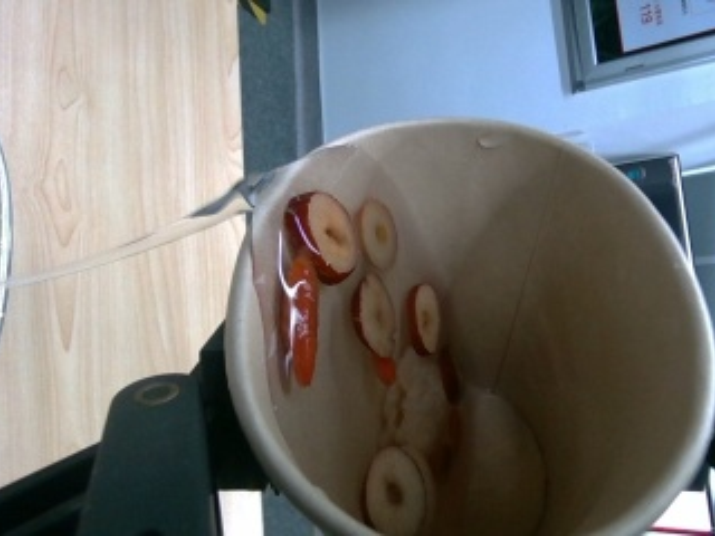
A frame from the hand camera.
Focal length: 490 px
What's the distance to the surface at column 575, row 32 from the camera position? Reply in plain English.

The surface at column 575, row 32 sits about 125.0 centimetres away.

How far does the camera sit from the paper cup near column 602, row 336? Reply in plain English.

Approximately 9.1 centimetres.

Between the surface at column 439, row 173 and the paper cup near column 602, row 336, what's the distance? Reply in plain English.

About 4.9 centimetres.

